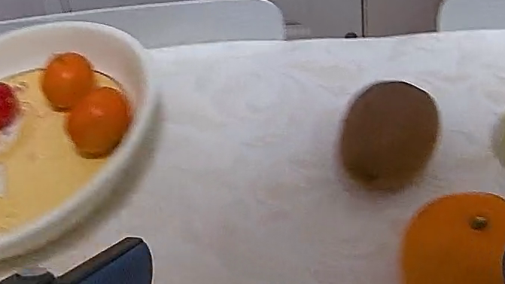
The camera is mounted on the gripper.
If the camera rolled a half turn around its lens axis, which side of the image would the kiwi be on, right or left?
Left
If the photo were rotated 360 degrees, which side would the orange at pixel (x=454, y=239) end up on, left or right?
Right
With a dark bar growing down from the image's top, would the orange at pixel (x=454, y=239) stay uncovered longer than the kiwi?
Yes
